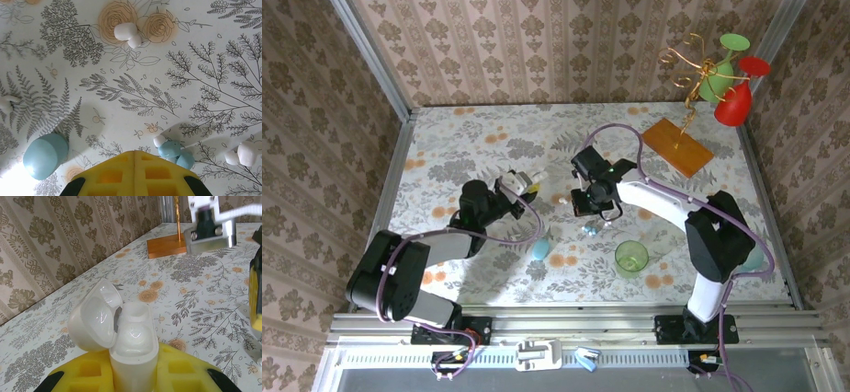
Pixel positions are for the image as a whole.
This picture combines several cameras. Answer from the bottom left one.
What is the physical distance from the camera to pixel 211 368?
0.198 feet

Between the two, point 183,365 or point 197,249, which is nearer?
point 183,365

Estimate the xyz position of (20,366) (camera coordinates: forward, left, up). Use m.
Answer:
(0.288, 0.204, -0.131)

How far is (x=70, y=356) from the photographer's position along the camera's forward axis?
280 millimetres

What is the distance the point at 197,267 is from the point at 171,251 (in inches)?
4.31

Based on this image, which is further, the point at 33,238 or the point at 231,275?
the point at 33,238

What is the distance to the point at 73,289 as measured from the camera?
0.459m

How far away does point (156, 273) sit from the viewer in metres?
0.430

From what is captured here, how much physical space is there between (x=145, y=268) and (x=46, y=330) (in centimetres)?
29.8

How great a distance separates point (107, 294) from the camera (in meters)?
0.096

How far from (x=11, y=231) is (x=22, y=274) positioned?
0.107 m

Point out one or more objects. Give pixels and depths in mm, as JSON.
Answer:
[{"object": "white pebble-shaped plastic charging case", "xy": [133, 345], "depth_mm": 65}]

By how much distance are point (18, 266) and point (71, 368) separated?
1.481 feet

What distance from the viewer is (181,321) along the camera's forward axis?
0.285 meters

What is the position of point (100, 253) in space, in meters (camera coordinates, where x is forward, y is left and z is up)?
(0.582, 0.115, 0.150)

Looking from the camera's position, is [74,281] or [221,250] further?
[74,281]

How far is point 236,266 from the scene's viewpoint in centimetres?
37.4

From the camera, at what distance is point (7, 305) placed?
0.414 m
